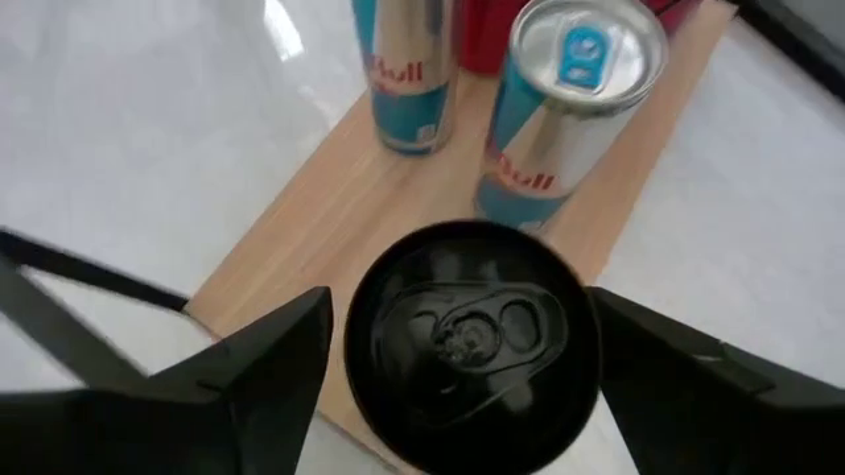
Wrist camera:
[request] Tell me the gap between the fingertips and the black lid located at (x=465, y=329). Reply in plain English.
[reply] Distance from the fingertips to the black lid located at (x=465, y=329): 0.7 cm.
